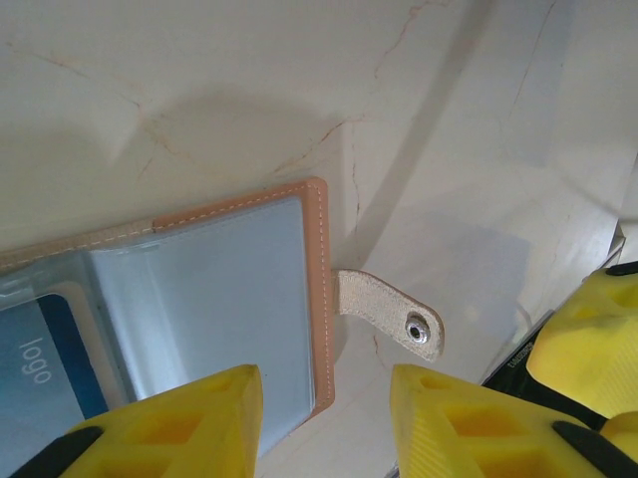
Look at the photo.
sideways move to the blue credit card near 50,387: 6.3 cm to the left
